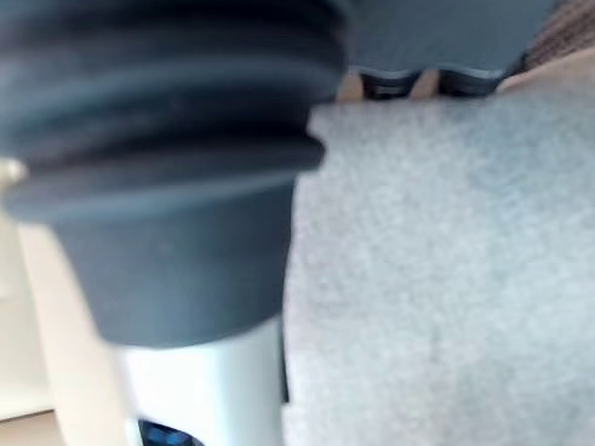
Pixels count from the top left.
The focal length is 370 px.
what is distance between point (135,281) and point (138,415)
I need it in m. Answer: 0.029 m
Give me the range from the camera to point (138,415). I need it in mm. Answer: 77 mm
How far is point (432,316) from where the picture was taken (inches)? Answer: 5.2 in
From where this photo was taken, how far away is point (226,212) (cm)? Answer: 6.7 cm
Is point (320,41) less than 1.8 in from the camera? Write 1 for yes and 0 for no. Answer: 0
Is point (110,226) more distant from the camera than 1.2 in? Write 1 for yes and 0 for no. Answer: 1
